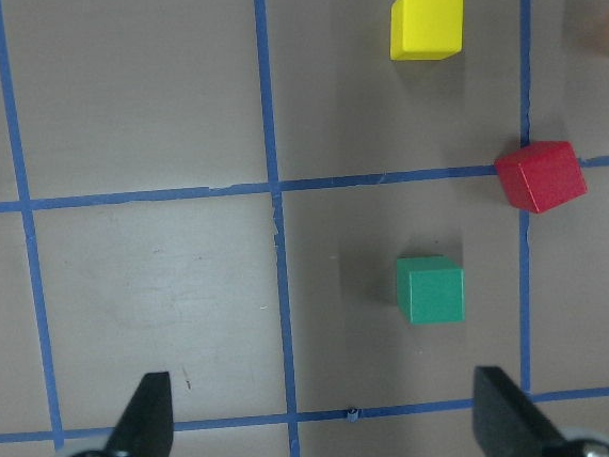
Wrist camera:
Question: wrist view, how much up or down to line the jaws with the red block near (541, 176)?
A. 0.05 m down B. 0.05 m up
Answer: B.

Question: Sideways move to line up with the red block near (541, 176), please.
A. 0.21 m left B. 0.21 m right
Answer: B.

